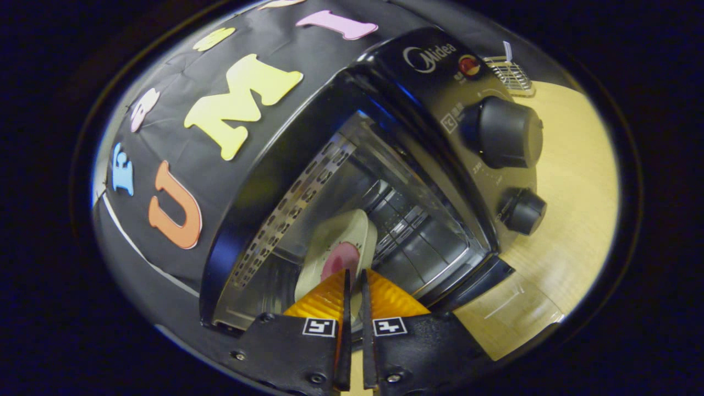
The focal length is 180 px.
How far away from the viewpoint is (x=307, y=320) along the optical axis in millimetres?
65

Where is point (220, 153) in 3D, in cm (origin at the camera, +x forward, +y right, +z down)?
(37.5, -37.4, -15.6)

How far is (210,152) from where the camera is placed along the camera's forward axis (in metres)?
0.371

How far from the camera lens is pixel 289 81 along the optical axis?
35.0 cm

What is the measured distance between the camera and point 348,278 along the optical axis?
0.127 metres

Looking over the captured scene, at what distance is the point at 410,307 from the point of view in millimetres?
83

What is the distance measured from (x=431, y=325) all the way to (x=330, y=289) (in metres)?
0.073

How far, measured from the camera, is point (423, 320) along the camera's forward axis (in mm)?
62

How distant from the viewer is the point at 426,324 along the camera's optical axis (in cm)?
5.8

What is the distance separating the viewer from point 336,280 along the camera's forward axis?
0.123m

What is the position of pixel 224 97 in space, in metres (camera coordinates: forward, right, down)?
(0.321, -0.379, -0.351)

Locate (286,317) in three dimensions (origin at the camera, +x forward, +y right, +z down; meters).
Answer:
(0.065, -0.033, 0.065)

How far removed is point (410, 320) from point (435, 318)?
0.013 meters

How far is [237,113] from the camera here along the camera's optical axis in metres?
0.352
